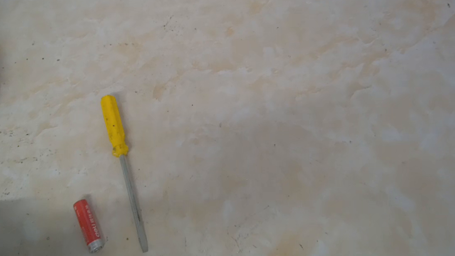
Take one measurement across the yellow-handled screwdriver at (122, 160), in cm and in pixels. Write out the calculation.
Actual span ≈ 15.6 cm
Edges: (106, 95), (146, 251)
Span in the image = √((146 - 106)² + (251 - 95)²) = 161 px
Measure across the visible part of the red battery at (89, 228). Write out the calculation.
Actual span ≈ 4.7 cm
Edges: (79, 201), (98, 250)
Span in the image = √((98 - 79)² + (250 - 201)²) = 53 px
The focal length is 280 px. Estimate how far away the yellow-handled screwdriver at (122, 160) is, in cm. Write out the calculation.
Distance = focal length · actual span / span in the image = 280 · 15.6 / 161 = 27.1 cm
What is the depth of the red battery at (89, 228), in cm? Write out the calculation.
Distance = focal length · actual span / span in the image = 280 · 4.7 / 53 = 24.8 cm
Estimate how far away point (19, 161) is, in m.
0.31
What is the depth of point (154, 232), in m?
0.26
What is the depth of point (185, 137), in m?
0.29
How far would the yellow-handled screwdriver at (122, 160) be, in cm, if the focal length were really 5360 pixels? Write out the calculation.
Distance = focal length · actual span / span in the image = 5360 · 15.6 / 161 = 519.4 cm
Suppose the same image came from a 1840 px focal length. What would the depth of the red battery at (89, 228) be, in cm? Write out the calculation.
Distance = focal length · actual span / span in the image = 1840 · 4.7 / 53 = 163.2 cm
